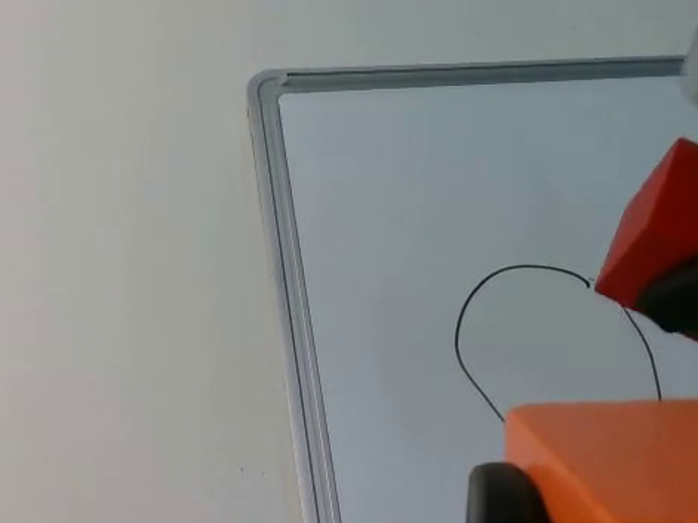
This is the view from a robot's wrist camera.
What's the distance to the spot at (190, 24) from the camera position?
approx. 565 mm
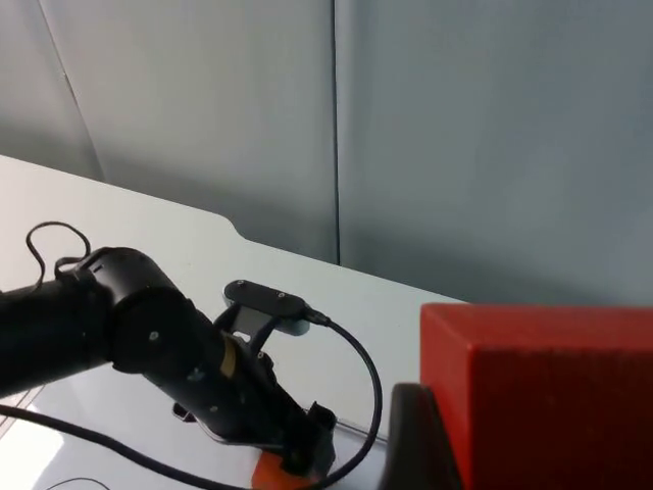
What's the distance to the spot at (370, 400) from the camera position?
approx. 643 mm
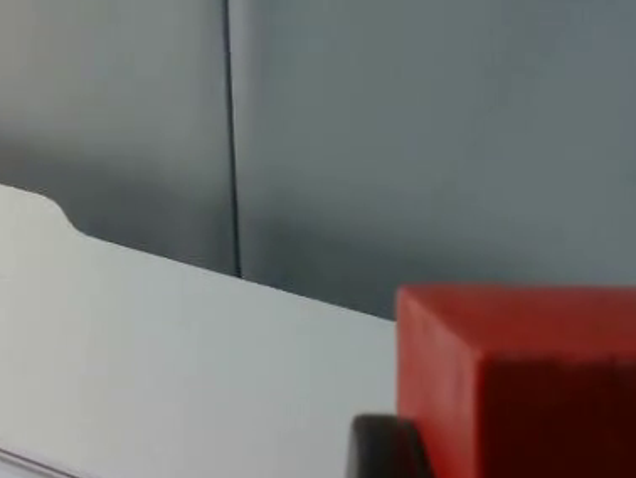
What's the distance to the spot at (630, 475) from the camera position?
approx. 86 mm
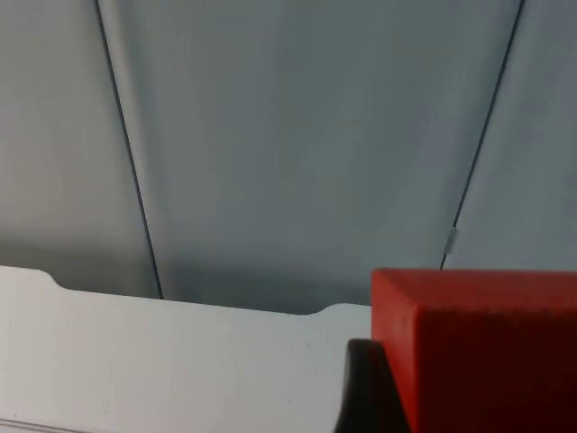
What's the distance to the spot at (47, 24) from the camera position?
approx. 568 mm
